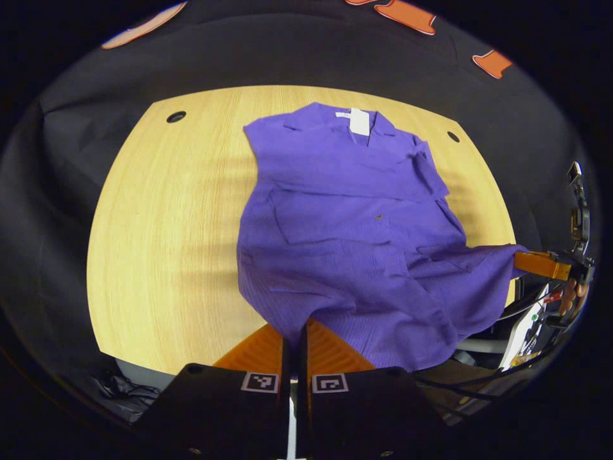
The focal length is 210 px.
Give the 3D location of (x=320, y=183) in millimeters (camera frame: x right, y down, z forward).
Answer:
(25, -91, 342)

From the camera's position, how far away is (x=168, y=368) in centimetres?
20.5

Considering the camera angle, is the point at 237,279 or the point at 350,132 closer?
the point at 237,279

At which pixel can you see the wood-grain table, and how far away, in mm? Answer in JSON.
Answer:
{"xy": [166, 223], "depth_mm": 293}

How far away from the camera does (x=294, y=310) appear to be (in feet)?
0.441

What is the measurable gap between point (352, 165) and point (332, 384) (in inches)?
15.33

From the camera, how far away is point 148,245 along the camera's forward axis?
0.899 feet

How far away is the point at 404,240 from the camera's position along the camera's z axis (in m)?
0.336

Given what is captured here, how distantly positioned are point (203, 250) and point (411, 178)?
43.2 centimetres

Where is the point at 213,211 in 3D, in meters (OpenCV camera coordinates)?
(-0.154, -0.035, 0.314)

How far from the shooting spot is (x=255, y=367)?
0.077 m

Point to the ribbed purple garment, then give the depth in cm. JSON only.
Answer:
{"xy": [351, 217], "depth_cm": 33.3}

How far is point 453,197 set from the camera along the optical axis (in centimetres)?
42.7

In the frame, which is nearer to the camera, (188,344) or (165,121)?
(188,344)

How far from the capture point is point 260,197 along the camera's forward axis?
321 millimetres

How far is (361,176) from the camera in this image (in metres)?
0.366

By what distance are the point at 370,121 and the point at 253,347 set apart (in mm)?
584

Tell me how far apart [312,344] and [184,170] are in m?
0.397
